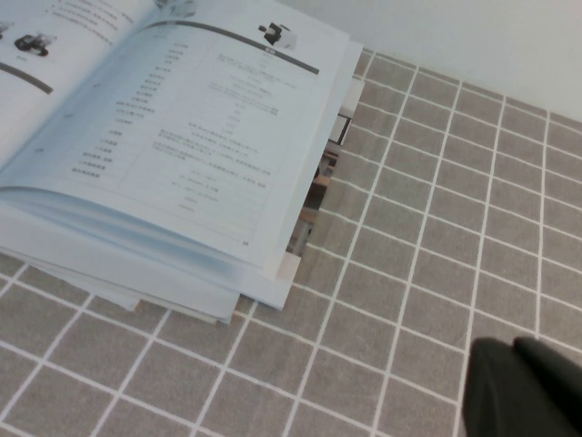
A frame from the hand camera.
> How far away from the viewer does pixel 304,313 sit (meters)? Tell me briefly.
Roughly 0.386 m from the viewpoint.
> Estimate how far from the lens pixel 572,91 is. (Unit: meters) Tell me briefly.
0.594 m from the camera.
> What's the depth to pixel 393,323 (meters)? Tell me briefly.
About 0.396 m.
> Along the camera's optical axis, how much farther is pixel 439,151 than pixel 71,317 (meters)? Answer in a sentence.
My estimate is 0.185 m.
> How long would a straight line from pixel 304,313 to pixel 71,317 be (meters)? Tell me briefly.
Around 0.152 m, point to point.
> need distance pixel 439,151 to pixel 227,59
(Unit: meters) Tell me briefly.
About 0.219 m.
